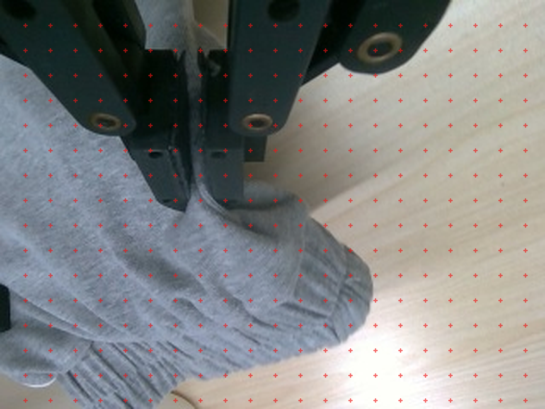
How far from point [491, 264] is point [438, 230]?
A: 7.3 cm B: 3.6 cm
B: 3.6 cm
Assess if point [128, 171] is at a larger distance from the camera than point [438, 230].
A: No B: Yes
A: No
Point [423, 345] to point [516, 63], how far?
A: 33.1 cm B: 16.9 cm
B: 16.9 cm
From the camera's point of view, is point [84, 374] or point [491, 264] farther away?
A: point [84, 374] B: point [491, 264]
B: point [491, 264]
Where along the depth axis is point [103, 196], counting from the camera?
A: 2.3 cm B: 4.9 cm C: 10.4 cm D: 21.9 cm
C: 10.4 cm
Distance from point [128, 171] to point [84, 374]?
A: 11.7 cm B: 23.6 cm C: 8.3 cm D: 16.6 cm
A: 11.7 cm
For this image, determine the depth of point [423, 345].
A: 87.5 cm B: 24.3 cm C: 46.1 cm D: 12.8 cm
B: 24.3 cm
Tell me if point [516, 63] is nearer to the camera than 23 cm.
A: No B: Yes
B: Yes
